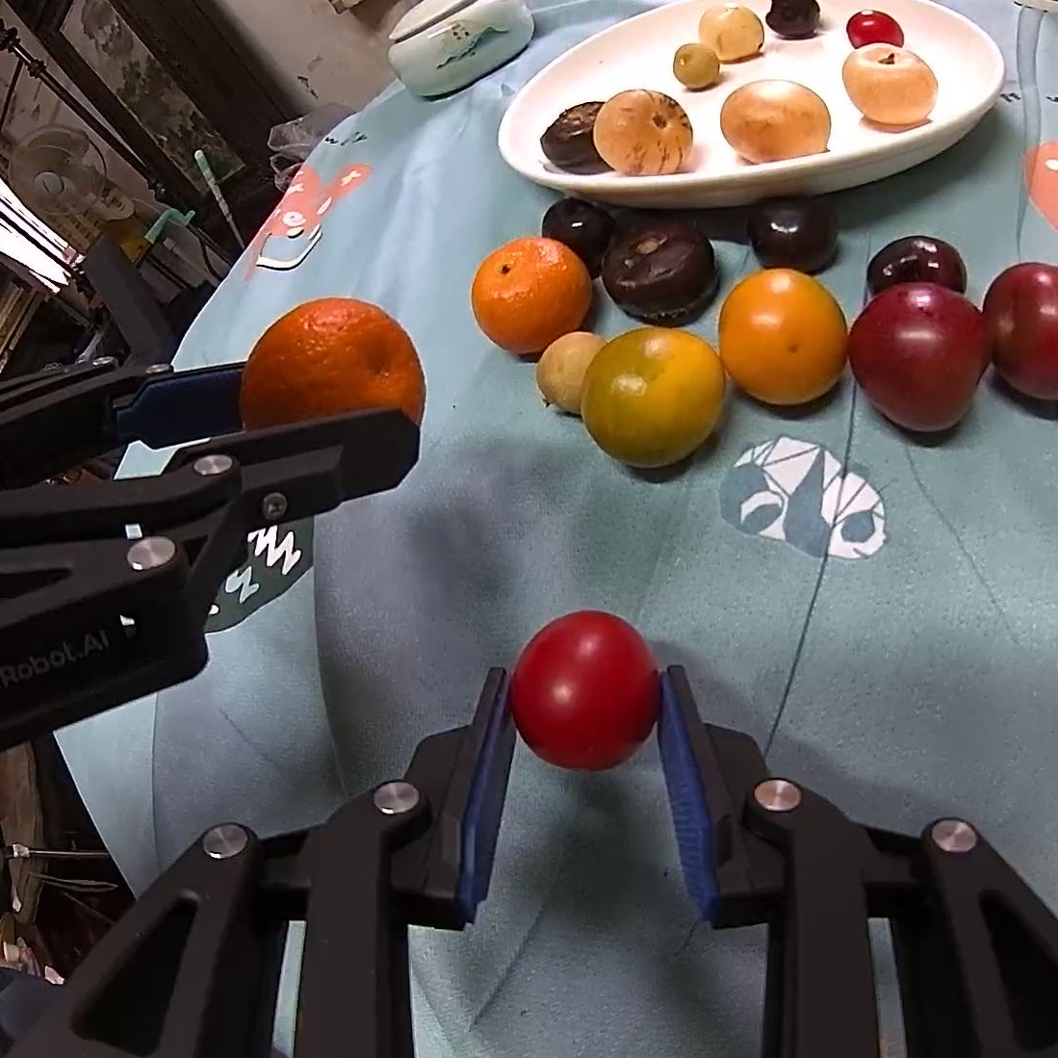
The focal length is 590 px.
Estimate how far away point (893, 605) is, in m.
0.132
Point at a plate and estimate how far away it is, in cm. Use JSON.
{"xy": [626, 56], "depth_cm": 28.0}
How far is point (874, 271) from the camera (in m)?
0.151
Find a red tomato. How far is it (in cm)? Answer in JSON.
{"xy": [583, 682], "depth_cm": 10.8}
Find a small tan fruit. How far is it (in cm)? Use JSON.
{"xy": [561, 369], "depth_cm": 18.0}
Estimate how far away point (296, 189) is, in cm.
40.7
